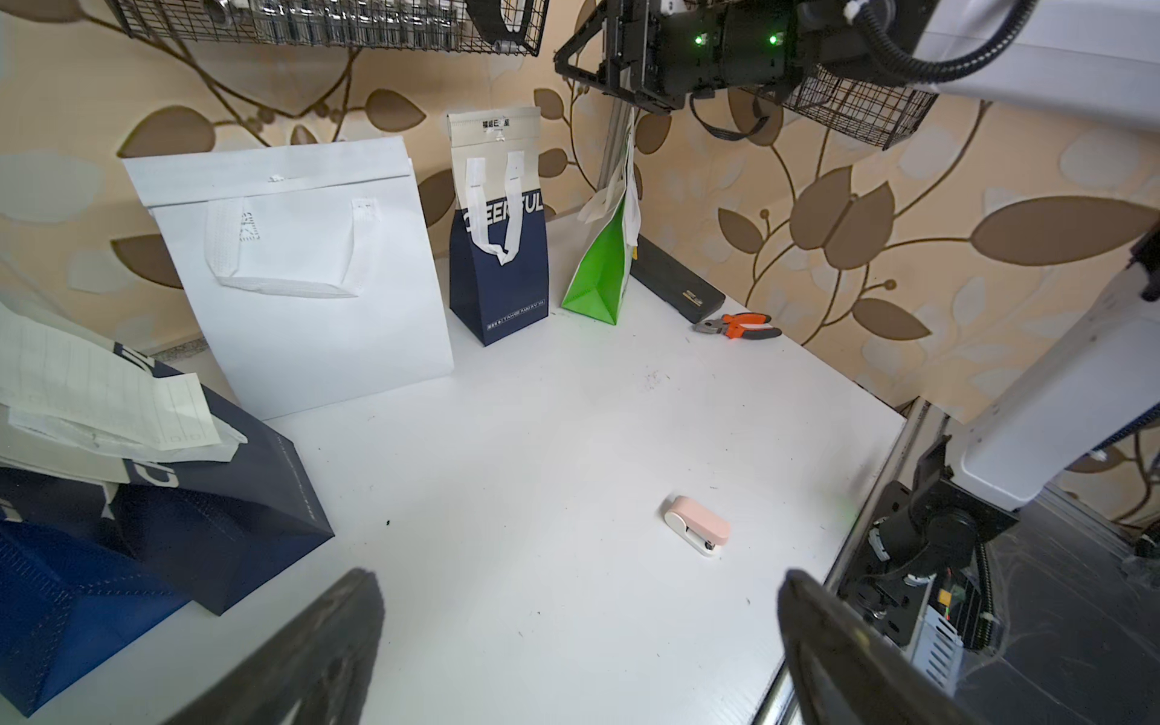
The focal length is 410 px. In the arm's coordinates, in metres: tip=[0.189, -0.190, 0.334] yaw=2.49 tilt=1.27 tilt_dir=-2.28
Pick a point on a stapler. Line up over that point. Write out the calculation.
Stapler: pixel (696, 527)
Spot straight below the gripper: below the image
Error right in the image: about 0.177 m
Error up in the image: about 0.160 m
Image right, in the arm's axes = (cos(yaw), sin(yaw)) = (cos(2.49), sin(2.49)) = (-0.795, 0.606)
Image up, in the arm's axes = (-sin(yaw), cos(yaw)) = (-0.606, -0.795)
Move = error right * image right + error up * image up = 0.177 * (-0.795, 0.606) + 0.160 * (-0.606, -0.795) = (-0.238, -0.020) m
Target = tip + move = (0.189, -0.190) + (-0.238, -0.020) = (-0.049, -0.210) m
Distance to move = sqrt((-0.238)^2 + (-0.020)^2) = 0.239 m
Lined up before moving (within 0.02 m)? 0.239 >= 0.02, so no
